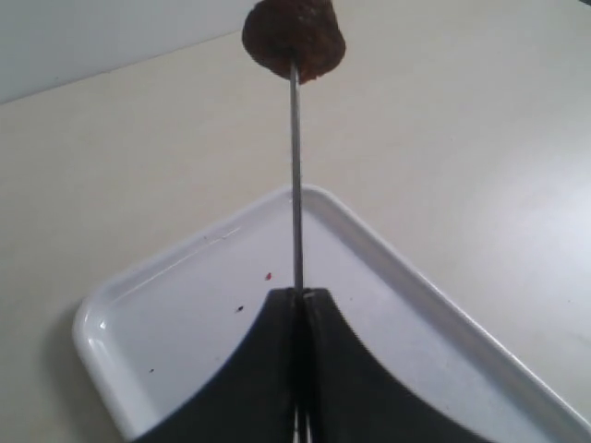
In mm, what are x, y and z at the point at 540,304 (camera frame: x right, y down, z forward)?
(167, 70, 311)

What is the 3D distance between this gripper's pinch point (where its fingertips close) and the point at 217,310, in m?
0.171

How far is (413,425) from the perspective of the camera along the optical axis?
0.202 ft

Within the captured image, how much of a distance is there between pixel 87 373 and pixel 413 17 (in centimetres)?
54.8

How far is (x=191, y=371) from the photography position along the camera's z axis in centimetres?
25.3

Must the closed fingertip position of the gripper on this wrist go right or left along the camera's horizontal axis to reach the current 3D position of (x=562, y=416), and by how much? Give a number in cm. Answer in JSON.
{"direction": "right", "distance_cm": 14.9}

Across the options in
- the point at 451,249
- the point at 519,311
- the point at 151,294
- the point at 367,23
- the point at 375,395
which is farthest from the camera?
the point at 367,23

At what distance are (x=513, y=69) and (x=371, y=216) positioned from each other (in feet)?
1.016

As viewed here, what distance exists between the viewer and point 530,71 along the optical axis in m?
0.528

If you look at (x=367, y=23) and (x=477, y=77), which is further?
(x=367, y=23)

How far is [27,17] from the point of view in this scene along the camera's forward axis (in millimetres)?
363

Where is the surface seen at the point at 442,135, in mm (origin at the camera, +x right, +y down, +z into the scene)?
(140, -62, 429)

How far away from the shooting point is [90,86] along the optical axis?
0.423 meters

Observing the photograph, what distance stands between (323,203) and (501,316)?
0.469 ft

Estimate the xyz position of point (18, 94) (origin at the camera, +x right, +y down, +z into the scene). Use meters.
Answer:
(-0.240, -0.093, 0.401)

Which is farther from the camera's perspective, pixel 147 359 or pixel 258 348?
pixel 147 359

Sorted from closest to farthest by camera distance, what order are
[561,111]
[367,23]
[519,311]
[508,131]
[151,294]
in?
[151,294]
[519,311]
[508,131]
[561,111]
[367,23]

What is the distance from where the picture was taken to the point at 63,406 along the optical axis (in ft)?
0.774

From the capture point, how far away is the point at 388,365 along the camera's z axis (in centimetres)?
26.8

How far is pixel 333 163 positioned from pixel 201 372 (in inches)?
7.96

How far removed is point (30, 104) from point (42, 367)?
246 millimetres

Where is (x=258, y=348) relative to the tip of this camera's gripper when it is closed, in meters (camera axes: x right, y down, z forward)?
(-0.008, -0.004, -0.034)

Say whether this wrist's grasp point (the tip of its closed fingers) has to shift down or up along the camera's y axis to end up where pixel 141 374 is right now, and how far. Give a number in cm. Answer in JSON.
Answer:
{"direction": "down", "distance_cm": 6.3}

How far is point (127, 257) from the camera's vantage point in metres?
0.301

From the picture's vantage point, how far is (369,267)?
314 mm

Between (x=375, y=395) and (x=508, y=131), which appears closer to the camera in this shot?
(x=375, y=395)

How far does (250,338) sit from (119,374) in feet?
0.622
